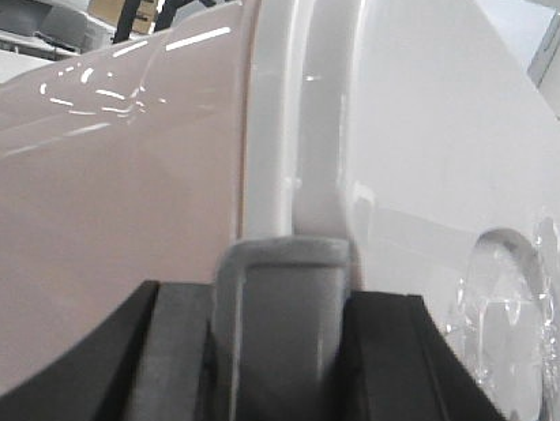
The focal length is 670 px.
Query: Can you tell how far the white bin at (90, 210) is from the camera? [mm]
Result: 182 mm.
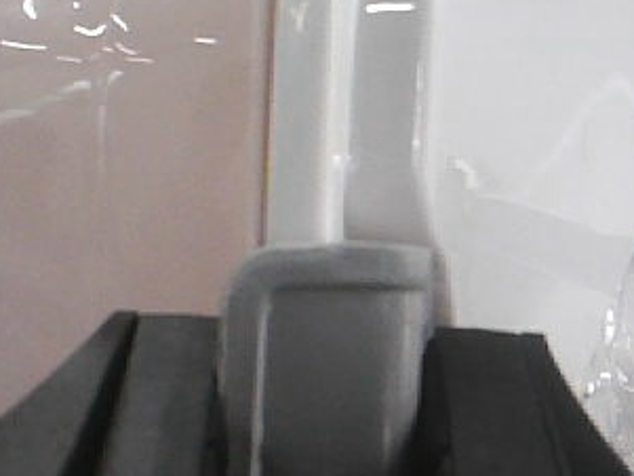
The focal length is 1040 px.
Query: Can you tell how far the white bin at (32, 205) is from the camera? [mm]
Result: 208 mm.
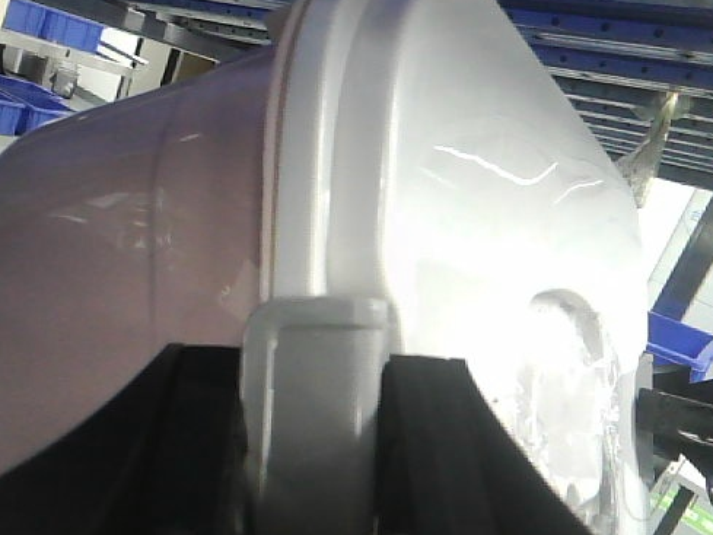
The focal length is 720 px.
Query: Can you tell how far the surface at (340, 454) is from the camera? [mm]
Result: 97 mm.
